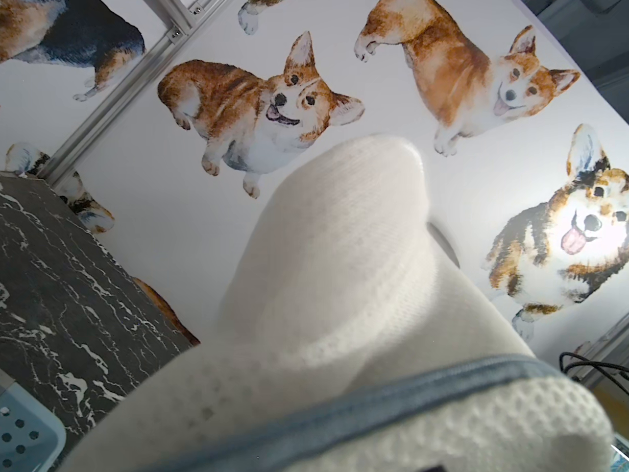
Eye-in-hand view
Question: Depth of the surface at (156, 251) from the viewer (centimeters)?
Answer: 73.2

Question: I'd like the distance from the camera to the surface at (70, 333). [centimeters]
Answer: 48.4

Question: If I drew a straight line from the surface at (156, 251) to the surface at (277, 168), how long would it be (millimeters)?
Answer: 310

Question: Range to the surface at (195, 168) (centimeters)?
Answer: 71.5

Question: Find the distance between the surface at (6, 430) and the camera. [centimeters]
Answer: 29.3

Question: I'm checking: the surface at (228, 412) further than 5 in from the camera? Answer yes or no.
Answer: No.

